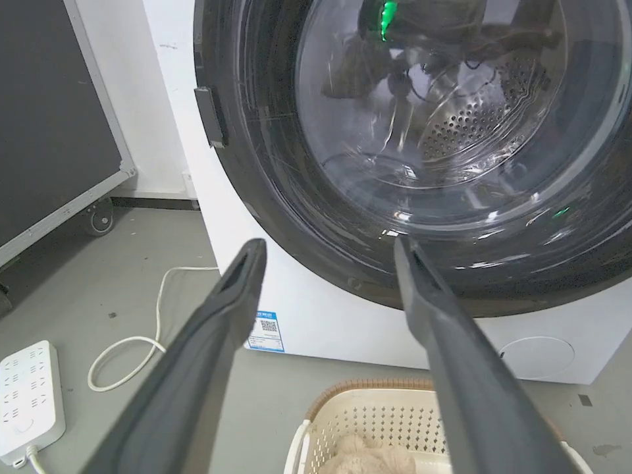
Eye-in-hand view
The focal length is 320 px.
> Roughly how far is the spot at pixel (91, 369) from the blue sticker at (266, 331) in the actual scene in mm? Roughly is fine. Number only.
374
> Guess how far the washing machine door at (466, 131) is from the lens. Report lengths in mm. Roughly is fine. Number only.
350
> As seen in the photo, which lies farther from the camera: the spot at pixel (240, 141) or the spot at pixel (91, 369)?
spot at pixel (91, 369)
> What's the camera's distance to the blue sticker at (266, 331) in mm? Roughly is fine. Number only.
569
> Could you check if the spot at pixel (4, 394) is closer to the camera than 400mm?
no
